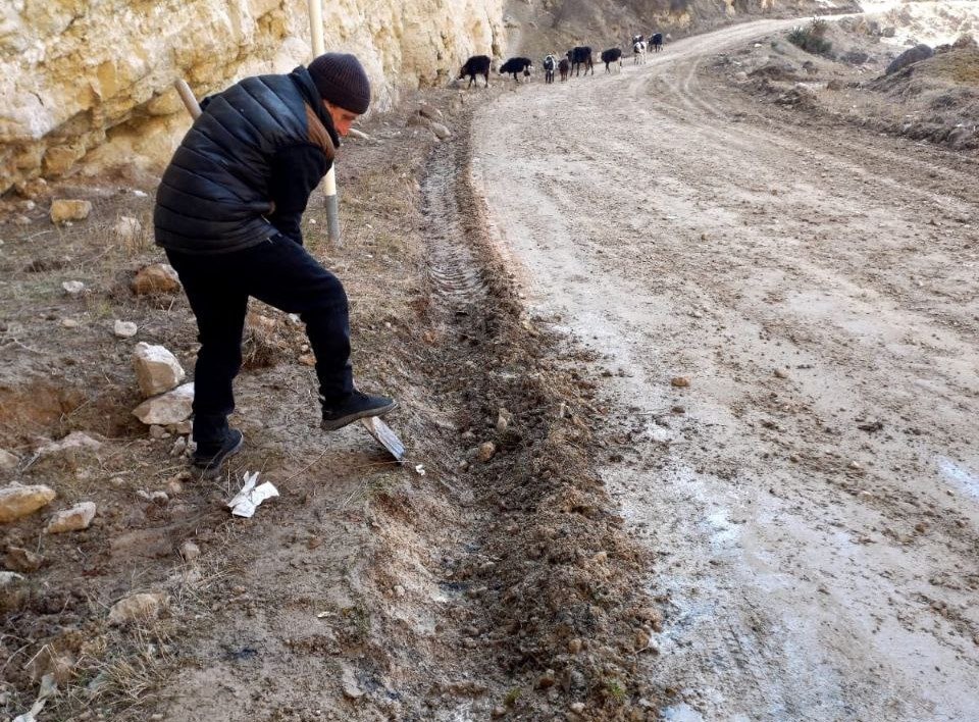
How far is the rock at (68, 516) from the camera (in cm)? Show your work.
Opposite edges: (49, 521), (96, 514)
Actual size ≈ 19.2 cm
Size in pixels = √((96 − 49)² + (521 − 514)²) = 48 px
Focal length ≈ 780 px
Distance = focal length × actual size / size in pixels = 780 × 19.2 / 48 = 312.0 cm
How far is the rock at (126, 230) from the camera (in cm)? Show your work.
Opposite edges: (127, 215), (127, 244)
Actual size ≈ 22.5 cm
Size in pixels = 244 − 215 = 29 px
Distance = focal length × actual size / size in pixels = 780 × 22.5 / 29 = 605.2 cm
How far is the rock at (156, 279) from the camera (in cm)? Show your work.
Opposite edges: (131, 282), (179, 281)
Actual size ≈ 31.9 cm
Size in pixels = √((179 − 131)² + (282 − 281)²) = 48 px
Distance = focal length × actual size / size in pixels = 780 × 31.9 / 48 = 518.4 cm
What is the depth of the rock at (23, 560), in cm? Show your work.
Opposite edges: (3, 556), (42, 564)
Actual size ≈ 15.2 cm
Size in pixels = √((42 − 3)² + (564 − 556)²) = 40 px
Distance = focal length × actual size / size in pixels = 780 × 15.2 / 40 = 296.4 cm
